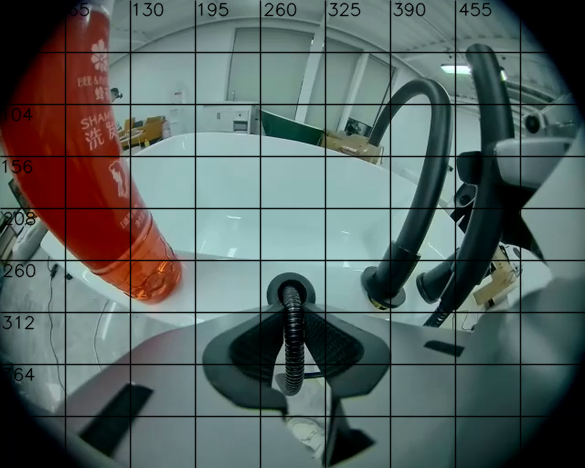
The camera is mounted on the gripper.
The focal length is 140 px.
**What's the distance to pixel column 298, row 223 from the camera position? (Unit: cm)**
About 80.8 cm.

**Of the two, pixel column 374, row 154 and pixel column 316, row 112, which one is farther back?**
Pixel column 316, row 112 is further away.

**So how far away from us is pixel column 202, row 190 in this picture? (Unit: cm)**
About 63.4 cm.

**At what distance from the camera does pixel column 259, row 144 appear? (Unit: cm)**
About 57.5 cm.

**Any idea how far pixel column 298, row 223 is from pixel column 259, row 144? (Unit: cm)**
Roughly 46.9 cm.

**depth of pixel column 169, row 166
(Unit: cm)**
About 44.9 cm.

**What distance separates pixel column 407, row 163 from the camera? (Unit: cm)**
278.6 cm.

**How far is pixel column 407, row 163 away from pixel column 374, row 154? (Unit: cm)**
Straight line: 239.2 cm.

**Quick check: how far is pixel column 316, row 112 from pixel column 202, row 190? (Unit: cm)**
~306.6 cm

